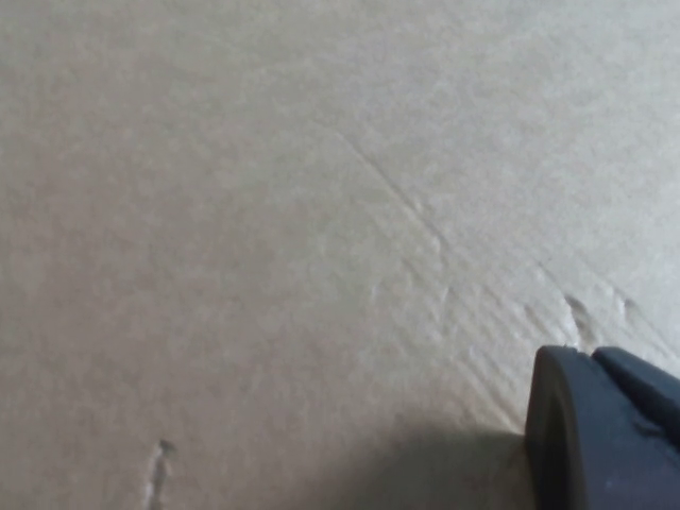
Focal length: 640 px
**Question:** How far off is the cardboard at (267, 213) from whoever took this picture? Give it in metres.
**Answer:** 0.170 metres

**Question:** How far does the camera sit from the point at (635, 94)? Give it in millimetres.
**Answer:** 234 millimetres

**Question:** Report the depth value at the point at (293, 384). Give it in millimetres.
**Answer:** 146 millimetres

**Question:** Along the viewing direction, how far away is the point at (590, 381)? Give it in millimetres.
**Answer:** 103 millimetres

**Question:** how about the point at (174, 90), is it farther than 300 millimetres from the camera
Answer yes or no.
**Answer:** no

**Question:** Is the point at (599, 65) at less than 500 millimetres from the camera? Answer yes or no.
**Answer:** yes

